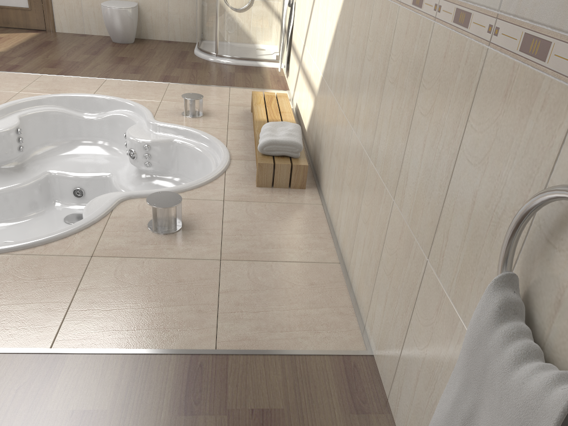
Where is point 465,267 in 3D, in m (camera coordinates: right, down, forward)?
(0.37, 0.11, 1.01)

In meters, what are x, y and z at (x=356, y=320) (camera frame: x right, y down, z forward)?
(0.26, 0.38, 1.73)

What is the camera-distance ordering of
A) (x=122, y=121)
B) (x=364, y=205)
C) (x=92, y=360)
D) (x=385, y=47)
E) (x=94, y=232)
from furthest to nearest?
1. (x=122, y=121)
2. (x=94, y=232)
3. (x=364, y=205)
4. (x=385, y=47)
5. (x=92, y=360)

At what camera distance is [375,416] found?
1.39 meters

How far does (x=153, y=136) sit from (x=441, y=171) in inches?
94.5

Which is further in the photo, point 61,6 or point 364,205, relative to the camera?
point 61,6

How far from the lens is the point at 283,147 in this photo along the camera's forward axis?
2549 mm

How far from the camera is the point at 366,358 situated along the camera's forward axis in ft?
5.19

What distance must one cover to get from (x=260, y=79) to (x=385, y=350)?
11.2ft

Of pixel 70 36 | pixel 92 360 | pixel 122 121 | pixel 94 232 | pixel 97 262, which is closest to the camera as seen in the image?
pixel 92 360

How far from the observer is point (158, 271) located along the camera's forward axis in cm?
188

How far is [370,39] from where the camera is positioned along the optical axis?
1772 mm

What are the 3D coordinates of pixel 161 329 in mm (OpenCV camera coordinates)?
(-402, 382, 1610)

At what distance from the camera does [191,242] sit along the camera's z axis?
2.06m

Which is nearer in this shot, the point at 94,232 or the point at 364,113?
the point at 364,113

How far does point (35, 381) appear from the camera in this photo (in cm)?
139

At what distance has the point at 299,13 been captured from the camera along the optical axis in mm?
3774

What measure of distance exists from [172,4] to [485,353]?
17.7ft

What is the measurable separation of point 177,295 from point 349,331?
0.62 meters

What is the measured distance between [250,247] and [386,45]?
96 cm

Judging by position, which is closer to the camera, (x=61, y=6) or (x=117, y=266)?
(x=117, y=266)

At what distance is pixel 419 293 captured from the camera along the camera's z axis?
4.08ft

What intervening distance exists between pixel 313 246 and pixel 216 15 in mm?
3343
